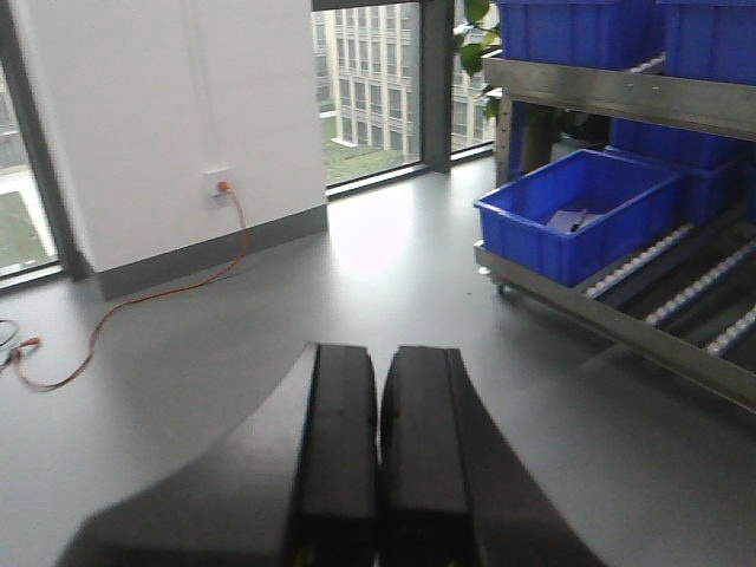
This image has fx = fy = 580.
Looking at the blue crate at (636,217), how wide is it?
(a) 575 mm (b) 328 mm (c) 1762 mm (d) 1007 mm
a
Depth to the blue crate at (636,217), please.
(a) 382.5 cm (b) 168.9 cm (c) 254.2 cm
b
